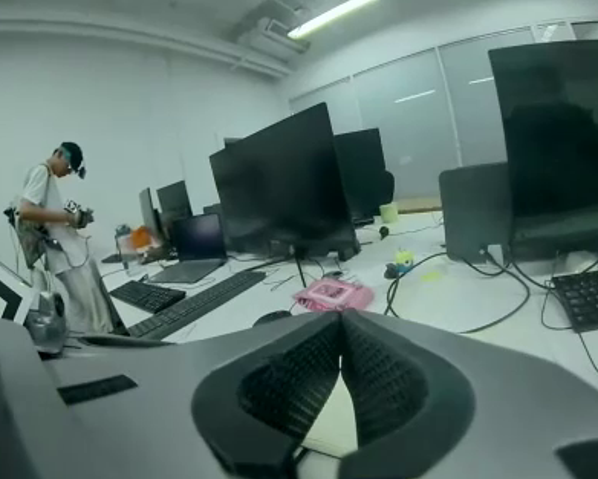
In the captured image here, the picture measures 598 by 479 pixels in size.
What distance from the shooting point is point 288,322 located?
0.10m

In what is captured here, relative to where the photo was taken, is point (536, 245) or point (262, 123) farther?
point (262, 123)

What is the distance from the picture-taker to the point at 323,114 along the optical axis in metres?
0.50

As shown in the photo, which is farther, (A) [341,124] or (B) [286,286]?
(A) [341,124]

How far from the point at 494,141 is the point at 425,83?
1.17m

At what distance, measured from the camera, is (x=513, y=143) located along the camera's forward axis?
27.5 cm

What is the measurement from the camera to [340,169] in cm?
52.7

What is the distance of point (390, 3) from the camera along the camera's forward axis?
2.07m

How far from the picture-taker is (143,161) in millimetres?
2374

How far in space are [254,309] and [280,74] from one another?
4.14 metres

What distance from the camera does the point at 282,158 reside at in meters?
0.64

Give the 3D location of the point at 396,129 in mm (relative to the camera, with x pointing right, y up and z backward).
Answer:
(1312, 1474, -2717)

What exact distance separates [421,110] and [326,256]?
2.75 metres

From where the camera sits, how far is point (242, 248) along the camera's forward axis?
1065mm

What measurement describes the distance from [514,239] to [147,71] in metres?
3.63

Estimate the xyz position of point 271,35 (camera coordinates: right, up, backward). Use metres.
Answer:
(-0.510, 2.883, -2.594)

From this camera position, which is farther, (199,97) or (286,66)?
(286,66)

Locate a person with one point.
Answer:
(55, 231)
